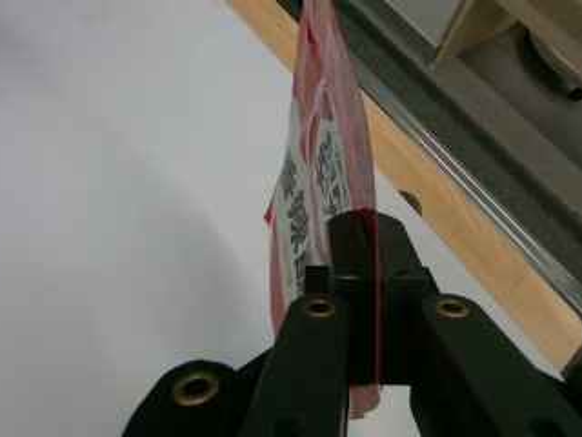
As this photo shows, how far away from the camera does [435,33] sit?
1.434m

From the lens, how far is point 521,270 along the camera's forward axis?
17.83 inches

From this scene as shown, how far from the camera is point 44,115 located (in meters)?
0.443

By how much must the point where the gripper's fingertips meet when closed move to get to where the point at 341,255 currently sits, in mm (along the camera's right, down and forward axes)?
(-8, 2, -24)

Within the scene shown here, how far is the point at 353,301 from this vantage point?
0.261 feet

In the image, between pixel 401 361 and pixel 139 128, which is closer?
pixel 401 361

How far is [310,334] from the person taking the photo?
0.216 ft

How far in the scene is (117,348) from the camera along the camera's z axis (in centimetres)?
34.5

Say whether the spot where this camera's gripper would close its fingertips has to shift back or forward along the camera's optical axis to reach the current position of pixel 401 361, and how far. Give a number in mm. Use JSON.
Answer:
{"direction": "back", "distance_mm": 34}

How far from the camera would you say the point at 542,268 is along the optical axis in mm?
1156

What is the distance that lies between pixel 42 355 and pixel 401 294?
354mm

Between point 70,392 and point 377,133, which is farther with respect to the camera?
point 377,133

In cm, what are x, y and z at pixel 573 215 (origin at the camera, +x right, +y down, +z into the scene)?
(97.0, -0.9, 126.7)

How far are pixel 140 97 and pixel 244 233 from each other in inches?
8.26

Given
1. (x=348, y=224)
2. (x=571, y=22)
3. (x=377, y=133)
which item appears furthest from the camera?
(x=571, y=22)

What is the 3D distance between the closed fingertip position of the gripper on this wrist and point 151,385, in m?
0.291

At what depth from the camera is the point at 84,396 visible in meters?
0.326

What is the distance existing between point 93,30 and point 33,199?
0.797ft

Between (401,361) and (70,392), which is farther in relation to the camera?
(70,392)

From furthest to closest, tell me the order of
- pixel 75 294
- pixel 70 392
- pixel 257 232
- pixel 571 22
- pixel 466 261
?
pixel 571 22 → pixel 466 261 → pixel 257 232 → pixel 75 294 → pixel 70 392

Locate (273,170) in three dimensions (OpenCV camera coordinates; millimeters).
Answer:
(-18, -54, 449)

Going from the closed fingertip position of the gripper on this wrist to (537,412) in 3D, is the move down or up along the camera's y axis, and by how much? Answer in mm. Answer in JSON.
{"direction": "down", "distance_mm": 17}

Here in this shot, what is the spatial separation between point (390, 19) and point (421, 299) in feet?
5.605

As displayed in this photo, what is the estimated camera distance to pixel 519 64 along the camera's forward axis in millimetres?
1592

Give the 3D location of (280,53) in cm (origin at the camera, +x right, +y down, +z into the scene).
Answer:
(-1.3, -23.1, 55.7)

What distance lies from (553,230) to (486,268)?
39.97 inches

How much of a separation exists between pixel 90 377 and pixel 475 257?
40.8 cm
